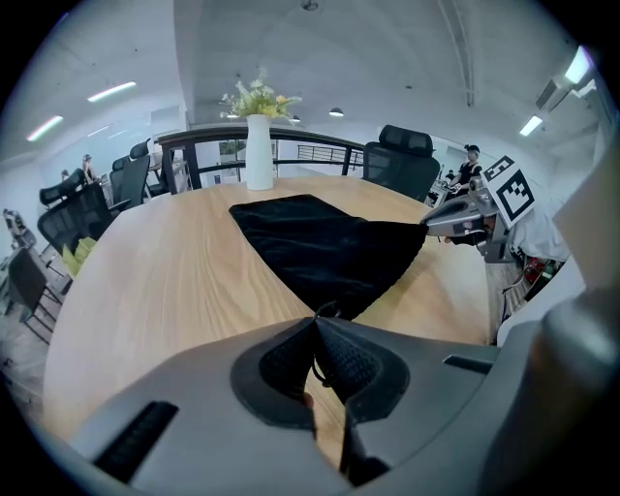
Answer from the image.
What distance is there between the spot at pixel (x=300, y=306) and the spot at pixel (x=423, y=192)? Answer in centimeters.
I'd say 105.1 cm.
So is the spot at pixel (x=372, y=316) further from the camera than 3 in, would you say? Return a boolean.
true
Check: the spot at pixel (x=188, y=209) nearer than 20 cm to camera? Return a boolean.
false
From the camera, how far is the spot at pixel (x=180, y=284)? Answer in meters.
Estimated at 0.145 m.
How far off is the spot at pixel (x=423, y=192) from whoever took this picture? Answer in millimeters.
Looks like 772 mm.
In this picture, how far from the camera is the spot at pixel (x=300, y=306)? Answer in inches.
It's 5.8 in away.
